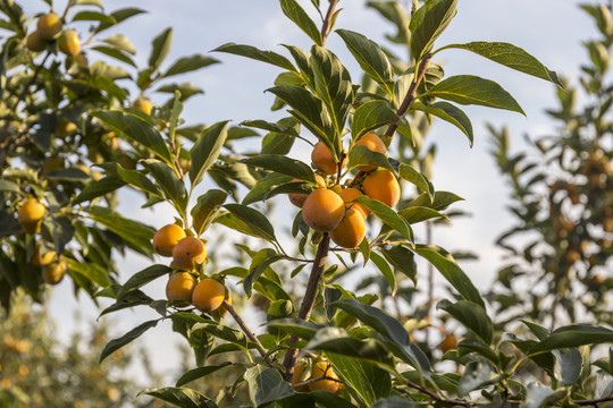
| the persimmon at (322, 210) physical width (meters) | 0.05 |
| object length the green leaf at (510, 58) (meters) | 0.16 |
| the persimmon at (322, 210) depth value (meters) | 1.18 |
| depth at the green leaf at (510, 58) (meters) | 1.23 |
